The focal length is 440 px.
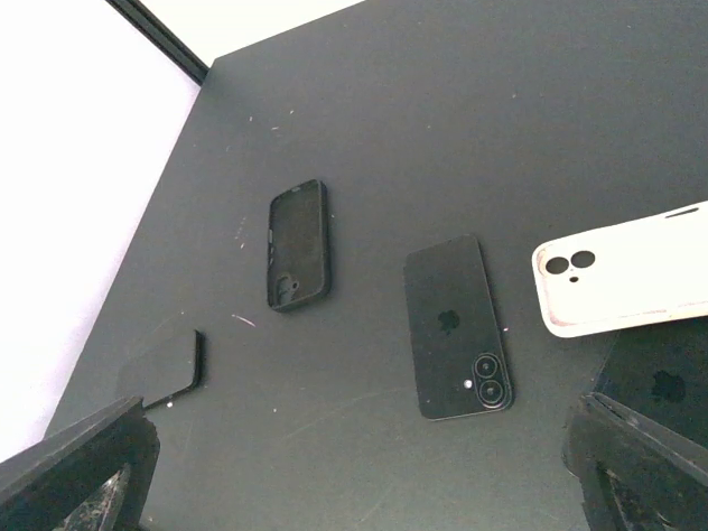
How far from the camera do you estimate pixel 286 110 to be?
24.19 inches

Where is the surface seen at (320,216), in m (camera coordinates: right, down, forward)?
(-0.036, -0.053, 0.476)

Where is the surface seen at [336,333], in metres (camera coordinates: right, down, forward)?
(-0.016, 0.063, 0.410)

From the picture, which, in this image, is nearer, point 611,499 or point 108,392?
point 611,499

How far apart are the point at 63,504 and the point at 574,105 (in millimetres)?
428

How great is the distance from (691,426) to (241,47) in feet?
2.747

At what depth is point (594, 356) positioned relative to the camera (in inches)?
11.47

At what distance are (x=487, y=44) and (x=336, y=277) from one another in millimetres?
294

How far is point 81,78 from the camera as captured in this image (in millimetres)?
688

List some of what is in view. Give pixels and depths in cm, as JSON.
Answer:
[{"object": "white case", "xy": [627, 272], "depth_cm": 29.5}]

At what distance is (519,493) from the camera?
28.2 centimetres

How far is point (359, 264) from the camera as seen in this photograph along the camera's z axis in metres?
0.429

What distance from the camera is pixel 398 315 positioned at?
384 millimetres

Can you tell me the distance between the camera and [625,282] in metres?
0.293

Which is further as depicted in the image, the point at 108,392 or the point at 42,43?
the point at 42,43

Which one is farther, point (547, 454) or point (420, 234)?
point (420, 234)

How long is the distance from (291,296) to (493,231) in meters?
0.212

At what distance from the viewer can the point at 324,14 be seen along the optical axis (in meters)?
0.686
